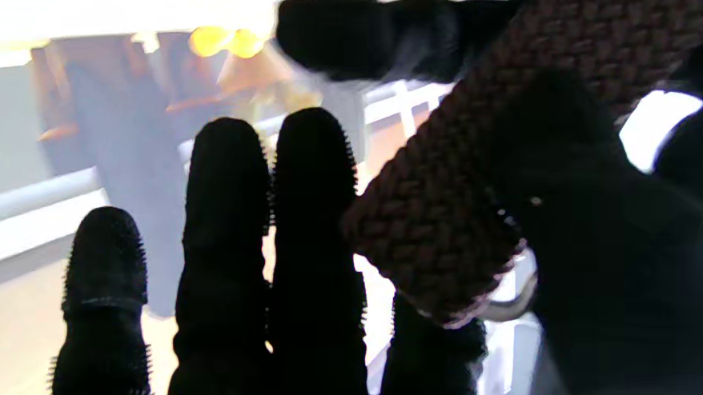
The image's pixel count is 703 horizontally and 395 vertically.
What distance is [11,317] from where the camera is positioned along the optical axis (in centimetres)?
28.4

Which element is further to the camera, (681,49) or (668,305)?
(681,49)

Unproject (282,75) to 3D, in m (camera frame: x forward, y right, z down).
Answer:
(0.531, -0.085, -0.147)

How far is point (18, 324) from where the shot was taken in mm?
286

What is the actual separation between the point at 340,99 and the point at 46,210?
0.415 metres

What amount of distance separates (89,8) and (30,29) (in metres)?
0.053

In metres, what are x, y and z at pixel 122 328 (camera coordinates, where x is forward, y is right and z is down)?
(0.104, -0.059, 0.034)

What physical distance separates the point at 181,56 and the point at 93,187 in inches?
6.18

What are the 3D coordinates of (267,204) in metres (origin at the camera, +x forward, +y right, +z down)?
(0.107, -0.021, 0.002)

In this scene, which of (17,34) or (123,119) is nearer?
(17,34)

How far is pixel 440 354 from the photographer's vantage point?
0.356 feet

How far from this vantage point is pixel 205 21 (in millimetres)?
438

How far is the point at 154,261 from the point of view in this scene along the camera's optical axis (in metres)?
0.378

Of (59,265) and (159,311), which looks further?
(159,311)

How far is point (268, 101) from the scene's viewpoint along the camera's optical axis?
51.0 centimetres

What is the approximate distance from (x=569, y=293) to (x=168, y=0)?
1.452 feet

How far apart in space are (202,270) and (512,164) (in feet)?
0.224

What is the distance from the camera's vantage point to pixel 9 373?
279mm

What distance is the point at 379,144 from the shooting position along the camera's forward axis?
718 millimetres

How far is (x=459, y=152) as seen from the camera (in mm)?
97

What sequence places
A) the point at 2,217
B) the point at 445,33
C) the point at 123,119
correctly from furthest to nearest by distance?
the point at 123,119 > the point at 2,217 > the point at 445,33

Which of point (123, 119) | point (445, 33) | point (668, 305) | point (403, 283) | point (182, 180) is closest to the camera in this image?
point (668, 305)

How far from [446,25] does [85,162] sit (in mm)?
319
